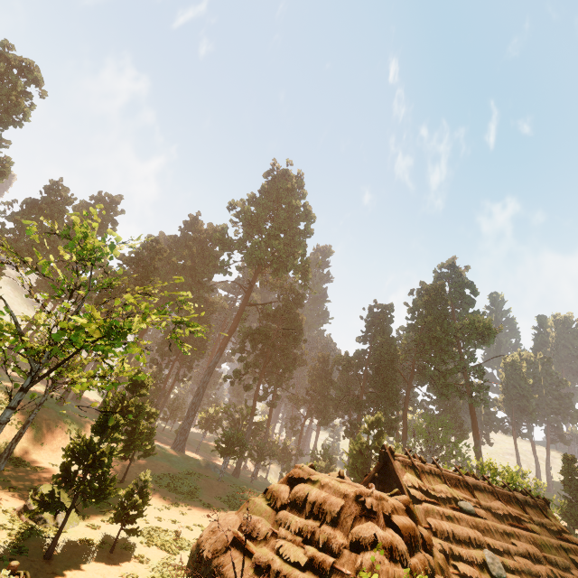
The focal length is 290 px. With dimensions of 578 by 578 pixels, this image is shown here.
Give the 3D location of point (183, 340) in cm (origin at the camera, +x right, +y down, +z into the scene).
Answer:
(-1780, 864, 4891)

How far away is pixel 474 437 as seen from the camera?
54188 millimetres

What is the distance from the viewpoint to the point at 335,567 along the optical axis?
23.6 feet

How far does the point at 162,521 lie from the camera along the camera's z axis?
65.9ft

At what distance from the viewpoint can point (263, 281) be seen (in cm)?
5828

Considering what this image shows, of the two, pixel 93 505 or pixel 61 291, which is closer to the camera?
pixel 61 291

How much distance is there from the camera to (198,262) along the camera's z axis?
1956 inches

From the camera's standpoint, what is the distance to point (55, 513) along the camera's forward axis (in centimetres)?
1348

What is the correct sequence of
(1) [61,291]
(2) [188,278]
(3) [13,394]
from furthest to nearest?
1. (2) [188,278]
2. (3) [13,394]
3. (1) [61,291]

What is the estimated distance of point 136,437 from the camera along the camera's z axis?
22250 millimetres

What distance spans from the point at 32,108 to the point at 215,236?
26.0 metres

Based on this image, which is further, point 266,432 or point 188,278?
point 188,278

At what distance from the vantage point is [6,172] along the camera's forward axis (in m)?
32.0

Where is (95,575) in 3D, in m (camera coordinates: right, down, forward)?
(-8.56, 12.67, 12.77)

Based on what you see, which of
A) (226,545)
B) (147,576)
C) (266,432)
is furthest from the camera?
(266,432)

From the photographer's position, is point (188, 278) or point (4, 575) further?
point (188, 278)

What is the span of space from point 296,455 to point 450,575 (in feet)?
143

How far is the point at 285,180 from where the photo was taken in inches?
2179

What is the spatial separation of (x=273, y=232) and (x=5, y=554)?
138 feet

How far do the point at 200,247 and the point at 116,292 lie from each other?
18.2 metres

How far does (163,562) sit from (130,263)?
36135mm

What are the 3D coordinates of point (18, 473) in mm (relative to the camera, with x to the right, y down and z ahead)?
(-18982, 12961, 20281)

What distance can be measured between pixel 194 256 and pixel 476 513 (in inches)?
1960
